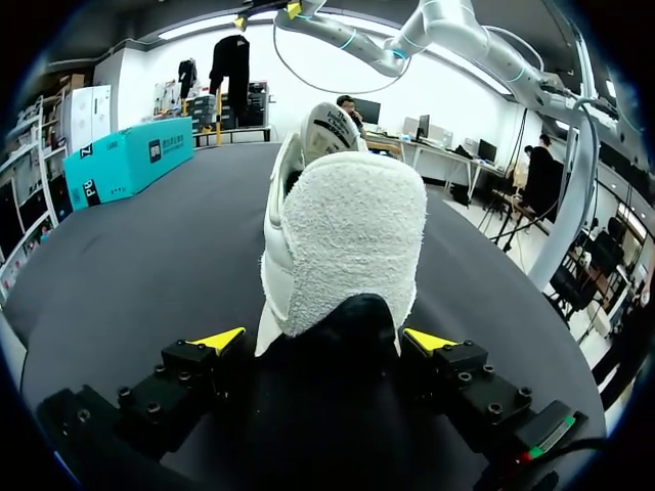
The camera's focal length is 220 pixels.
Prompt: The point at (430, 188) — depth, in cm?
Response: 329.2 cm

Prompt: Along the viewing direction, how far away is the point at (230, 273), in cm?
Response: 18.0 cm

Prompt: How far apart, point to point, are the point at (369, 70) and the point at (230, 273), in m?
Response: 3.542 m

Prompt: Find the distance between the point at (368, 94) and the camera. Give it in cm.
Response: 257.9 cm

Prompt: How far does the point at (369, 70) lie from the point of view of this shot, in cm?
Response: 233.4 cm

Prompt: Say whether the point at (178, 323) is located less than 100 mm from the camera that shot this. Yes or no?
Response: no

